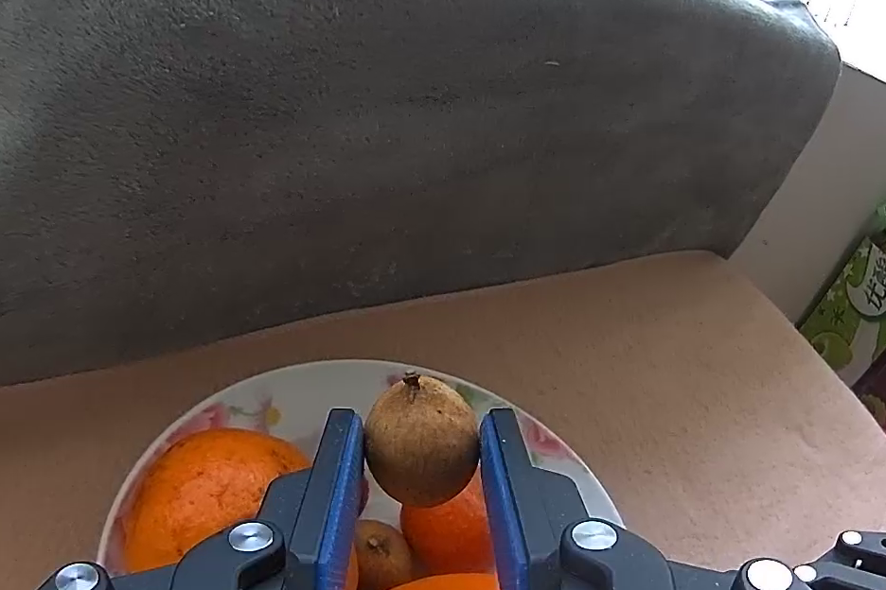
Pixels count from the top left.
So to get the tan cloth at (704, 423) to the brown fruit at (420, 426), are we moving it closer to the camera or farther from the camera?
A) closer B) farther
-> A
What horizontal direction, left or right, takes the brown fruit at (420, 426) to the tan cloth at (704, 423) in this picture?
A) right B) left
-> A
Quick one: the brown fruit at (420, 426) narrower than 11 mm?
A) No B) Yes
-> A
